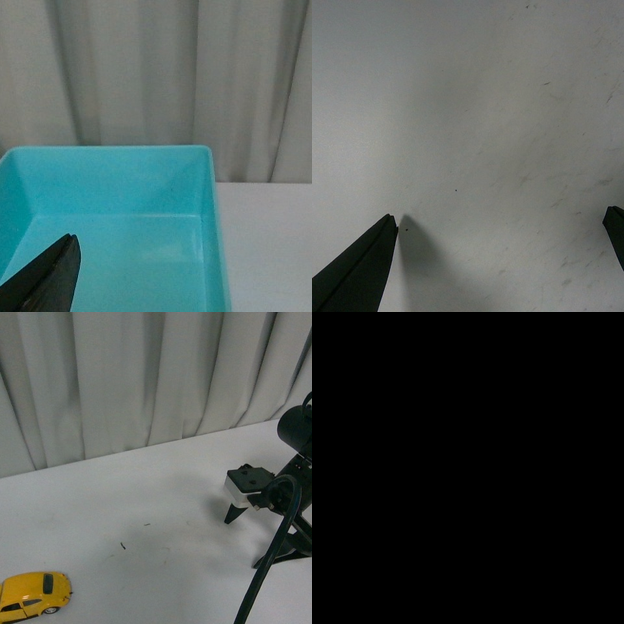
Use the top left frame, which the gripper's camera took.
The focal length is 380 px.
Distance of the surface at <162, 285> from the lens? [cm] Somewhere near 40.2cm.
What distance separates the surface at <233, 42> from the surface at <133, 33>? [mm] About 117mm apart.
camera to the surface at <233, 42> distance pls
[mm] Its depth is about 442mm.
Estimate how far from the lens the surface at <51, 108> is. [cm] It's roughly 50.4cm from the lens.
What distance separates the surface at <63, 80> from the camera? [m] Approximately 0.483m.
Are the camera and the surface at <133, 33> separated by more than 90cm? No
